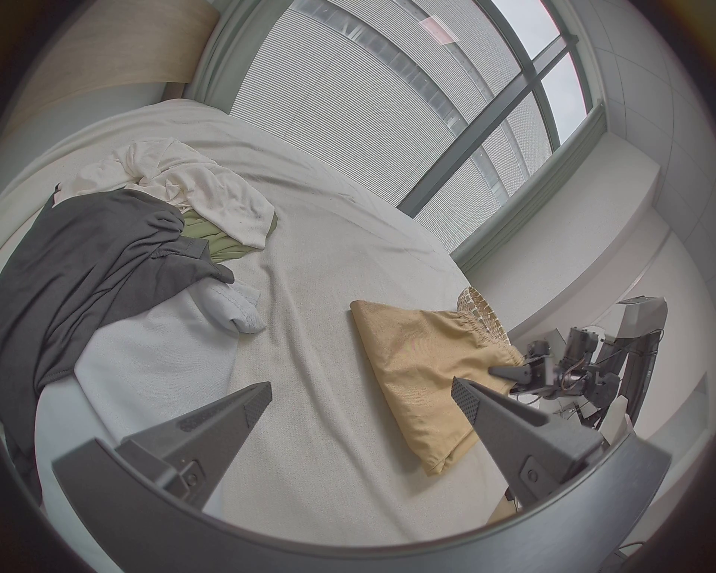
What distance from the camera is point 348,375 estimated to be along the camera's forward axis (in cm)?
23.5

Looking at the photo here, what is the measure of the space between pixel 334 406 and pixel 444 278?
753mm

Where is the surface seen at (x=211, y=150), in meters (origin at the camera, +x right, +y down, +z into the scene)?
(-0.360, -0.335, 0.341)

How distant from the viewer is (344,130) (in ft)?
3.079

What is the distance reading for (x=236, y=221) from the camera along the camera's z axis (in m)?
0.252

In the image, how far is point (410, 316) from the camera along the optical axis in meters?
0.329

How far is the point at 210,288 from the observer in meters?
0.158

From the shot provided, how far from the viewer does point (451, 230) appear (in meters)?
1.590

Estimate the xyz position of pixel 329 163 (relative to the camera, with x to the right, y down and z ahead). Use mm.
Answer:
(-170, -759, 1060)

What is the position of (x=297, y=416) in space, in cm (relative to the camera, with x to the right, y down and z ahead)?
(-6.0, 13.0, 16.7)

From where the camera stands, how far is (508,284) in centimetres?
158.7

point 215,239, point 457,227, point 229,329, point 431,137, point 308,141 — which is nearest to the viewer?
point 229,329

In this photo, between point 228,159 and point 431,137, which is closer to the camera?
point 228,159

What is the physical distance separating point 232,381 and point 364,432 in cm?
15.6

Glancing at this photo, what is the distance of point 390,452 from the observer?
0.190 metres

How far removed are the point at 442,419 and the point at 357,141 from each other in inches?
52.07

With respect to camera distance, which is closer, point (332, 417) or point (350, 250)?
point (332, 417)

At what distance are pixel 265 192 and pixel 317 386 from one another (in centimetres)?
39.5

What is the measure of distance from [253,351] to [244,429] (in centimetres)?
13.5

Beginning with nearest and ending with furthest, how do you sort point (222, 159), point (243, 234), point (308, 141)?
point (243, 234) → point (222, 159) → point (308, 141)

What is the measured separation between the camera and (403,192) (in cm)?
134.7

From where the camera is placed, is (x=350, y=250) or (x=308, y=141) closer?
(x=350, y=250)

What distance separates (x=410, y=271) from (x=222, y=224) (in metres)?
0.506
